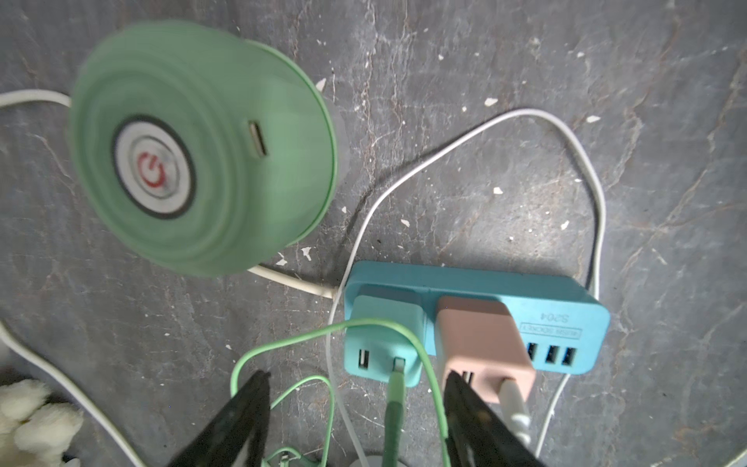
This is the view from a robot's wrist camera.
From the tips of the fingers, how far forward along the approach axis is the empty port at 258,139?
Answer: Close to 1.3 centimetres.
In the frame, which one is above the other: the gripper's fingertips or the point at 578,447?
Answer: The gripper's fingertips appear above the point at 578,447 in the frame.
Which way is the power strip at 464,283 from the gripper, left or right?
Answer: The answer is right.
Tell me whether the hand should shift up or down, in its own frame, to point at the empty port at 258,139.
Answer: Shift up.
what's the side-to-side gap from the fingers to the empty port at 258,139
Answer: About 2.9 centimetres left, I think.
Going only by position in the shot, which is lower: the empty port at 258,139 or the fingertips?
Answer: In the shot, the fingertips appear lower than the empty port at 258,139.
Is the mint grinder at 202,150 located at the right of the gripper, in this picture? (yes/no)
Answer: no
